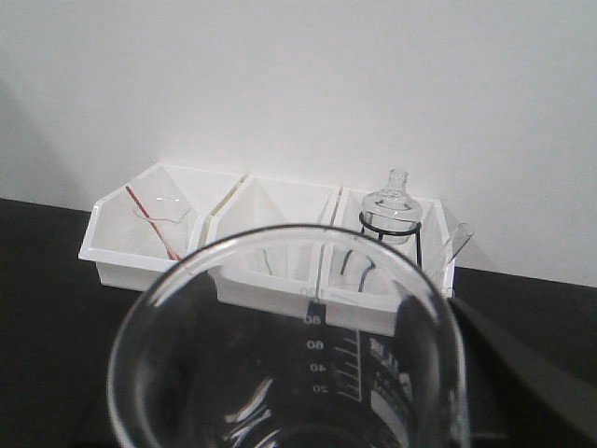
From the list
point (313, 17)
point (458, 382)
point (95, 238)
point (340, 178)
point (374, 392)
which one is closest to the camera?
point (458, 382)

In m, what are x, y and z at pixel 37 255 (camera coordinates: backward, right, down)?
(-0.694, -0.390, 0.070)

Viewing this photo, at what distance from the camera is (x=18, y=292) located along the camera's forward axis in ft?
1.995

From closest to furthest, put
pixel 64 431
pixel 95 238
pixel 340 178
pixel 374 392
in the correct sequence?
pixel 374 392, pixel 64 431, pixel 95 238, pixel 340 178

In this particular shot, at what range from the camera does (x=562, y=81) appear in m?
0.648

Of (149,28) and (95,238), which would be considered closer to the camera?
(95,238)

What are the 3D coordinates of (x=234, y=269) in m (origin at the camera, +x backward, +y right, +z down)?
(-0.121, -0.017, 0.016)

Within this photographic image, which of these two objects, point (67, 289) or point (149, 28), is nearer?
point (67, 289)

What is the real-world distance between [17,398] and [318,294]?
44.8cm

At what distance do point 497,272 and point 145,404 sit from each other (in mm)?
773

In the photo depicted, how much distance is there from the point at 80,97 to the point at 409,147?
54.5 cm

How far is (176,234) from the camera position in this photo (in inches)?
26.16

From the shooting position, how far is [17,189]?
856 millimetres

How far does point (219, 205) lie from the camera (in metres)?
0.663

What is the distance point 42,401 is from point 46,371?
4.3cm

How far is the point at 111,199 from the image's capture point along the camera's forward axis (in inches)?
24.82

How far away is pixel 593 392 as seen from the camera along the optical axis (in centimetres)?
8.0

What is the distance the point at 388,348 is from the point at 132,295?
561 mm

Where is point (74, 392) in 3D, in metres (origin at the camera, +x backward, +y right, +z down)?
(-0.466, -0.226, 0.185)

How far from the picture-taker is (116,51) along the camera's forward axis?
0.731m

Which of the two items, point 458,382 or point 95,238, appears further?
point 95,238

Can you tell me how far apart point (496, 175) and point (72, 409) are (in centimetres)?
63.5

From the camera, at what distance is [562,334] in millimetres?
622
